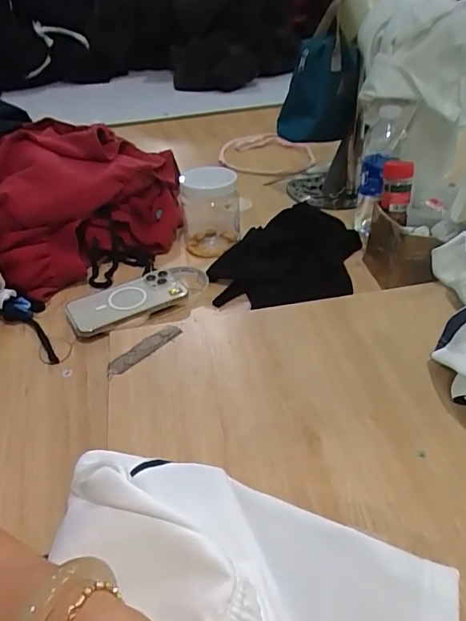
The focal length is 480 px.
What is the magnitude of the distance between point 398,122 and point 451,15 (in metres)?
0.15

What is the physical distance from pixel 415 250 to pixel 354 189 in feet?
1.02

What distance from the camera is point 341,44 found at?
0.78 metres

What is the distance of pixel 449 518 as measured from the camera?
37.9 centimetres

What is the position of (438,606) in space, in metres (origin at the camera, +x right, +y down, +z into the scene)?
(0.126, 0.181, 0.292)

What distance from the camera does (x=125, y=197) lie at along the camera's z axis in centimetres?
76.9

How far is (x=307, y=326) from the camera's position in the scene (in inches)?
22.27

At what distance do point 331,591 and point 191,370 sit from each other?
0.874 ft

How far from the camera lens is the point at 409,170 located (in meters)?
0.67

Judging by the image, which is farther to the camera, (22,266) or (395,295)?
(22,266)

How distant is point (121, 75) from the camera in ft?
5.70

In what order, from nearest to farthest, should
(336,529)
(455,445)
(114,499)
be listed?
(114,499) < (336,529) < (455,445)

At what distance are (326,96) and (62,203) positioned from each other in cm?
49.6

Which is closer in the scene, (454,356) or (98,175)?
(454,356)

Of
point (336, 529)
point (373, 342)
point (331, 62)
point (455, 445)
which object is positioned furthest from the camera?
point (331, 62)

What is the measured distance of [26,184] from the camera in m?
0.70

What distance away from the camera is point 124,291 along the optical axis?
2.235ft

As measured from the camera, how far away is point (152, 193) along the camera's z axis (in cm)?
79.9

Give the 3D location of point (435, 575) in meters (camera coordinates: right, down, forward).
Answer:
(0.131, 0.171, 0.308)

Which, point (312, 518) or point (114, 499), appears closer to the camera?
point (114, 499)

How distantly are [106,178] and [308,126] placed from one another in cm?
35.6

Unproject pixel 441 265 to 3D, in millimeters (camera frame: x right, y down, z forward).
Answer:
(267, -58, 611)

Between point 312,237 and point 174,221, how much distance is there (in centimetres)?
24.4
